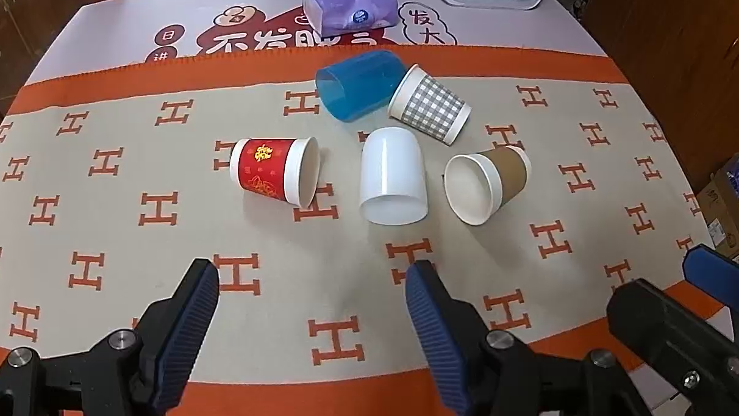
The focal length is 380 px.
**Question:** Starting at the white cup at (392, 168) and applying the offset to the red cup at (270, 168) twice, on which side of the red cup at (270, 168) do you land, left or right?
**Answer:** left

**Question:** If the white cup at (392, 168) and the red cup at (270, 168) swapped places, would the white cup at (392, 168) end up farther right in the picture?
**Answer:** no

